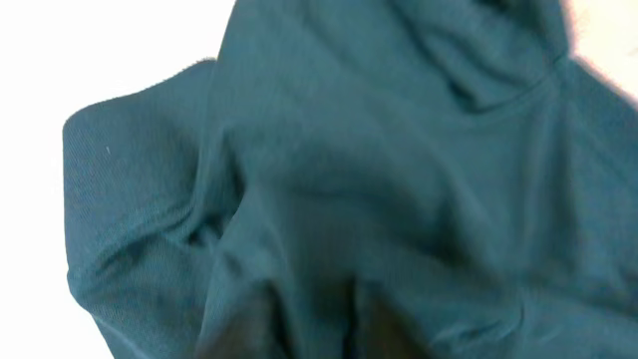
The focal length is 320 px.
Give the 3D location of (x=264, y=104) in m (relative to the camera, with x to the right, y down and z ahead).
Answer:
(-0.028, -0.039, 0.164)

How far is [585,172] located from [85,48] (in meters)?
0.29

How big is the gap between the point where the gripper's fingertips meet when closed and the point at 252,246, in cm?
6.2

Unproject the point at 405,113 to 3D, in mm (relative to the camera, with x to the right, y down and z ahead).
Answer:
(48, -38, 182)

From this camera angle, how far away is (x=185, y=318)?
0.15 meters

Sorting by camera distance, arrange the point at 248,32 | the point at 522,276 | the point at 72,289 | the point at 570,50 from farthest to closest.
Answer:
the point at 570,50 → the point at 522,276 → the point at 248,32 → the point at 72,289

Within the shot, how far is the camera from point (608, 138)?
207 millimetres

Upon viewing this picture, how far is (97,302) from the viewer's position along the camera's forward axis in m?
0.15

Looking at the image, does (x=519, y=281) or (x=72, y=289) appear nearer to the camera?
(x=72, y=289)

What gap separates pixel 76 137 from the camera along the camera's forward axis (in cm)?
14.5

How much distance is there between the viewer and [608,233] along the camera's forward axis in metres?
0.20

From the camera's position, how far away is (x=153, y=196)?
5.67 inches

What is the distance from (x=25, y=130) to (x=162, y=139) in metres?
0.07

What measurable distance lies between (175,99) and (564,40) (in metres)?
0.24

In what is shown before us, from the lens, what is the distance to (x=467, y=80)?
18.7 centimetres

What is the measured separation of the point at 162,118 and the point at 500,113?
7.46 inches

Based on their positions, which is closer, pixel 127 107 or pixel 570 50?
pixel 127 107

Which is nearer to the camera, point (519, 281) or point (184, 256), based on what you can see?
point (184, 256)

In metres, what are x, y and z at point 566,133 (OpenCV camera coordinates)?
(0.157, -0.030, 0.203)

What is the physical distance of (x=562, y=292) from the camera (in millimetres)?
189

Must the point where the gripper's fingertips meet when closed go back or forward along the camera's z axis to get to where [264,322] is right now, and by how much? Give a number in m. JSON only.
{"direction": "back", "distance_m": 0.022}

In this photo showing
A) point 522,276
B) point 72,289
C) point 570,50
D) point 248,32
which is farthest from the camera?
point 570,50

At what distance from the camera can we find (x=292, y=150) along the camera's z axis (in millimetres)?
166

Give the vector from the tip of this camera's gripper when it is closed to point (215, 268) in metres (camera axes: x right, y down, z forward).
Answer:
(-0.048, 0.008, 0.057)

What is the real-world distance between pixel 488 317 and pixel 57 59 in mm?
260

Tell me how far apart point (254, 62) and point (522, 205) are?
17.7 cm

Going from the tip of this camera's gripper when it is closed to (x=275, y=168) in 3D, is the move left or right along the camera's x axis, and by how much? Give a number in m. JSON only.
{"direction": "left", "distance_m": 0.021}
